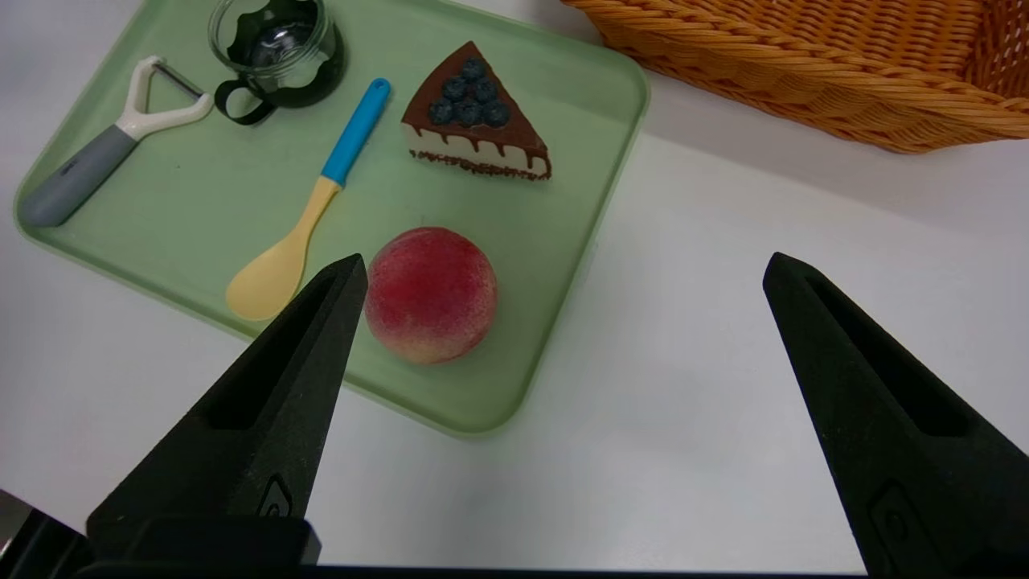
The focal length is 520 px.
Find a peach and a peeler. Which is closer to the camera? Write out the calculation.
Peach: pixel (430, 304), depth ≈ 25.5 cm
Peeler: pixel (69, 186), depth ≈ 34.6 cm
Comparison: 25.5 < 34.6
Closer to the camera: peach
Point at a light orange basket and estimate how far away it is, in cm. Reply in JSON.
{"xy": [898, 73], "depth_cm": 24.7}
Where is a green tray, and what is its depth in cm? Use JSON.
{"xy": [202, 199], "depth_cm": 35.7}
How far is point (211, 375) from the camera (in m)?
0.328
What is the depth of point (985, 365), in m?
0.293
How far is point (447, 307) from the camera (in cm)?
25.9
